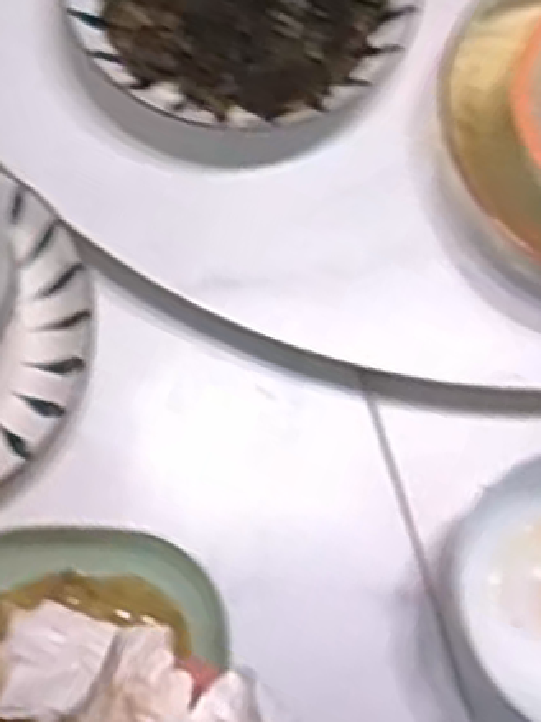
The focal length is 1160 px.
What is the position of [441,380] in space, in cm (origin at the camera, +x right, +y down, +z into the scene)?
(8.4, 0.9, 58.4)

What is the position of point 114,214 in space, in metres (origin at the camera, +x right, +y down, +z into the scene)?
(-0.080, -0.075, 0.584)

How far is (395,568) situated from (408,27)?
269mm

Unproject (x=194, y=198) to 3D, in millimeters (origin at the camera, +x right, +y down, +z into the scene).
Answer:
(-39, -83, 587)

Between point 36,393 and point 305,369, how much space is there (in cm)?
13.5

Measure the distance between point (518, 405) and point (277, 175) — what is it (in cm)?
16.6

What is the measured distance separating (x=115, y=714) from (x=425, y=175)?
31.6cm

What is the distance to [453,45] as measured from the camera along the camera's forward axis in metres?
0.58

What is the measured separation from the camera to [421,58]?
585mm

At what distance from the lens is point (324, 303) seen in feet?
1.93

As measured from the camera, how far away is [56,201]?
58.6 centimetres

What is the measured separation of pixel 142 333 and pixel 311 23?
0.18m

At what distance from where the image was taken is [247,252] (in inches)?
23.13

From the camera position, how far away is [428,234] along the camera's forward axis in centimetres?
59.0

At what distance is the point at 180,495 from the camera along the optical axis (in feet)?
1.92

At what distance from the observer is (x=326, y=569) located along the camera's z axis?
580 mm

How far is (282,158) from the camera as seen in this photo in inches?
23.26

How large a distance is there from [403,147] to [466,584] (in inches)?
8.57
